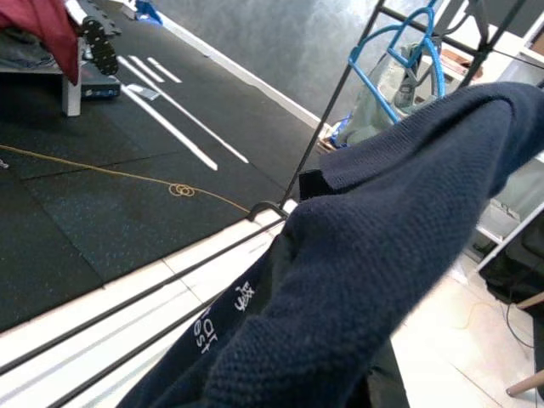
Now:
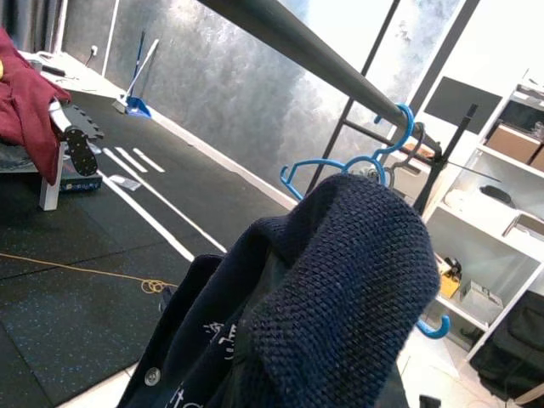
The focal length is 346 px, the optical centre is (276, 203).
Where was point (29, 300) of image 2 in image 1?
[67, 196]
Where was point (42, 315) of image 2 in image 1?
[82, 210]
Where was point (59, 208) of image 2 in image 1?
[82, 114]
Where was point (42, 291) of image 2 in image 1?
[79, 189]
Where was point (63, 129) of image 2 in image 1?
[80, 21]
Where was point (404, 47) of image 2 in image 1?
out of view
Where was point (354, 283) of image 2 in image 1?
on the gripper
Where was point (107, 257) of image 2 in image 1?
[134, 162]
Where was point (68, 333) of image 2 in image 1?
[107, 226]
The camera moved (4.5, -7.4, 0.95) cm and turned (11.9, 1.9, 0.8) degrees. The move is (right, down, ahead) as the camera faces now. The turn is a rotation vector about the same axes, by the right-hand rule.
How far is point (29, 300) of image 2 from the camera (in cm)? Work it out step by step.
Match in image 1: (67, 196)
Lens distortion: small
With the camera's turn undone = (67, 196) rotated by (-11.9, -1.9, -0.8) degrees = (47, 272)
Parallax in y = 272 - 300 = -28 px
Pixels from centre = 272 - 203 = 69 px
Depth = (focal length * move down - pixels from centre * move ahead) / parallax = (346 * (-7.4) - 69 * 0.95) / (-28) = (-2560.4 - 65.55) / (-28) = -2625.95 / (-28) = 93.8 cm
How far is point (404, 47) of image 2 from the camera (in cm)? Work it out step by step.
Match in image 1: out of view, so can't triangulate
Depth: about 178.4 cm
